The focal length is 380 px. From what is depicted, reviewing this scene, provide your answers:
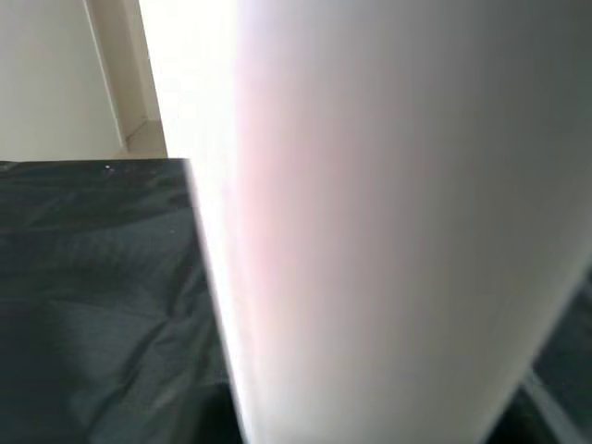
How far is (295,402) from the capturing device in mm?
61

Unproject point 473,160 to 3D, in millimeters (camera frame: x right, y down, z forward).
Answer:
(17, -6, 36)

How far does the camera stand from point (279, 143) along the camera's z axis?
0.121ft

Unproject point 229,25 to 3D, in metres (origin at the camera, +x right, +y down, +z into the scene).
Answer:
(-0.006, -0.017, 0.032)

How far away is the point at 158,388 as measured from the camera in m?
0.231

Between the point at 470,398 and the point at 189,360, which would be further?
the point at 189,360

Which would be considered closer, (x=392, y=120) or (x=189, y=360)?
(x=392, y=120)

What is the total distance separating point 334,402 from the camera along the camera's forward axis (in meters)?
0.058

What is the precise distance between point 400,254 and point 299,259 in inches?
0.45

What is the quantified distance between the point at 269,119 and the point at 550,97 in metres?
0.025

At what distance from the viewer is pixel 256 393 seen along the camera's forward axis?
0.203 feet

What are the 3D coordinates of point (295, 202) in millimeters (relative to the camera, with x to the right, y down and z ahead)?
(0, -2, 39)

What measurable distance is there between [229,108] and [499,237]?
3.1cm

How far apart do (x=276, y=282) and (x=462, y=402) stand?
34 millimetres

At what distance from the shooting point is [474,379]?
2.09 inches

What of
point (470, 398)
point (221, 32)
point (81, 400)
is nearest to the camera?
point (221, 32)

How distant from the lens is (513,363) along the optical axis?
0.053 meters

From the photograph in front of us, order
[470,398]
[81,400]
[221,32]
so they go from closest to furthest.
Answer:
[221,32], [470,398], [81,400]

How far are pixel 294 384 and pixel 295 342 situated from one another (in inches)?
0.40

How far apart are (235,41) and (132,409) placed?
0.797ft

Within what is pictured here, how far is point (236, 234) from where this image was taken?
0.139 ft

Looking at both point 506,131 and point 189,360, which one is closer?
point 506,131

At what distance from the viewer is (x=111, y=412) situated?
0.712 ft
